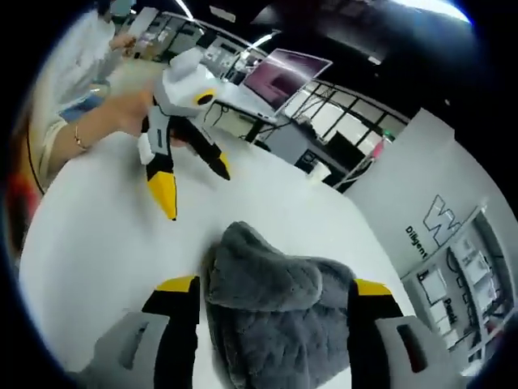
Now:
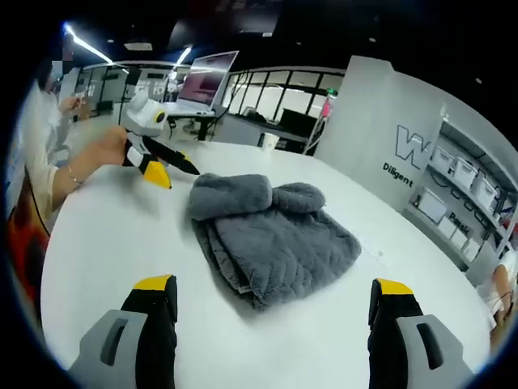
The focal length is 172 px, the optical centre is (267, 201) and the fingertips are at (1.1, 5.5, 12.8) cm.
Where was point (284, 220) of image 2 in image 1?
[312, 318]
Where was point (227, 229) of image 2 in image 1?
[247, 330]
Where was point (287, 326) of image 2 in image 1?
out of view
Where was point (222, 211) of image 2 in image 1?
[250, 307]
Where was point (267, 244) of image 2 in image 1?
[290, 361]
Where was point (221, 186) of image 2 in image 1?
[261, 274]
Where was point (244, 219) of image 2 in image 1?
[272, 317]
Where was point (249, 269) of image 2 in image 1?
[257, 376]
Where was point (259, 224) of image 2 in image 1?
[286, 326]
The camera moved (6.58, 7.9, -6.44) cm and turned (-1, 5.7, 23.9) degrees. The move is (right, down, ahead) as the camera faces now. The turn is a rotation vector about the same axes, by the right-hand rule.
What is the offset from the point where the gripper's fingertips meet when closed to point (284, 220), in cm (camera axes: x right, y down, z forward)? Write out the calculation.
Match in image 1: (312, 318)
Lens distortion: too large to triangulate
Depth by eye ≈ 25.9 cm
Right of the camera = (x - centre x) × depth / focal length = (284 - 267) × 25.9 / 172 = 2.6 cm
Down from the camera = (y - centre y) × depth / focal length = (220 - 201) × 25.9 / 172 = 2.9 cm
Offset = (right, down, depth) - fingertips = (2.6, 2.9, 25.9) - (1.1, 5.5, 12.8) = (1.5, -2.6, 13.1) cm
Between the fingers? no
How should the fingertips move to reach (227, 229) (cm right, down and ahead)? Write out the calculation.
Match in image 1: (247, 330)
Lens distortion: too large to triangulate
Depth by eye ≈ 20.1 cm
Right of the camera ≈ -4.9 cm
Down from the camera ≈ 3.4 cm
Offset = (right, down, depth) - fingertips = (-4.9, 3.4, 20.1) - (1.1, 5.5, 12.8) = (-6.0, -2.1, 7.3) cm
Between the fingers? no
